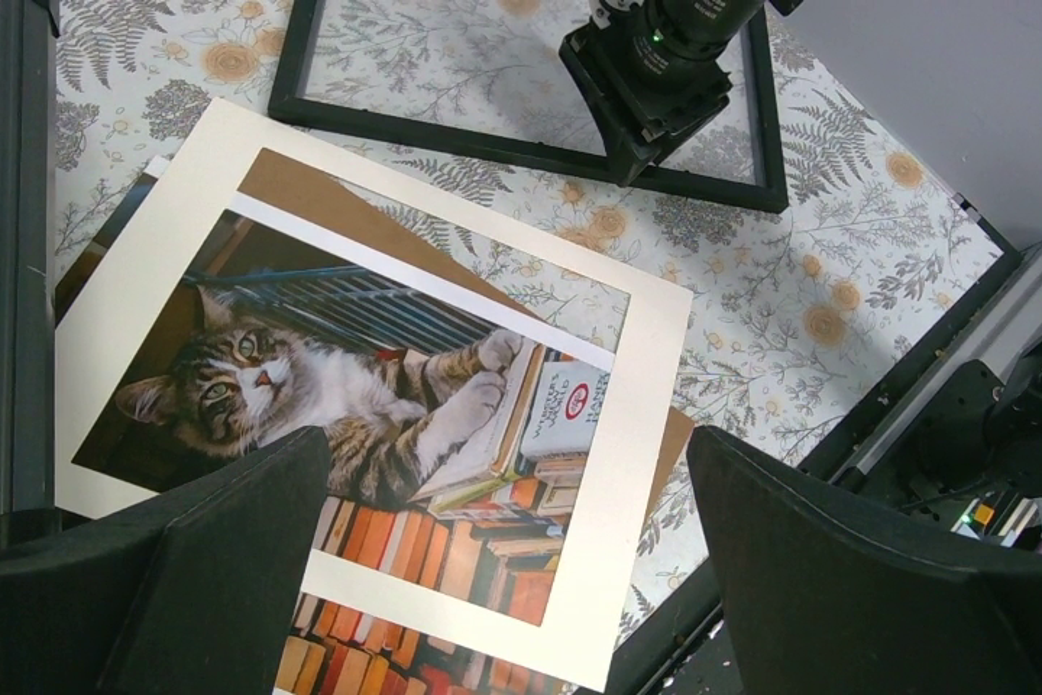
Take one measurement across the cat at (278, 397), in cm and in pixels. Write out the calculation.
Real size ~ 22.2 cm
Opposite edges: (143, 380), (484, 425)
Apparent size = sqrt((484 - 143)**2 + (425 - 380)**2) = 344 px
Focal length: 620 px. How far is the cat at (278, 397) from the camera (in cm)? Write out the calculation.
Depth = focal length * real size / apparent size = 620 * 22.2 / 344 = 40.0 cm
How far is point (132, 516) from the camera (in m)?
0.089
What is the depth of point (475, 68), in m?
0.538
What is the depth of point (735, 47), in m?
0.619
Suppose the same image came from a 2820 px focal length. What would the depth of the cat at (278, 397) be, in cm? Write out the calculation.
Depth = focal length * real size / apparent size = 2820 * 22.2 / 344 = 182.0 cm
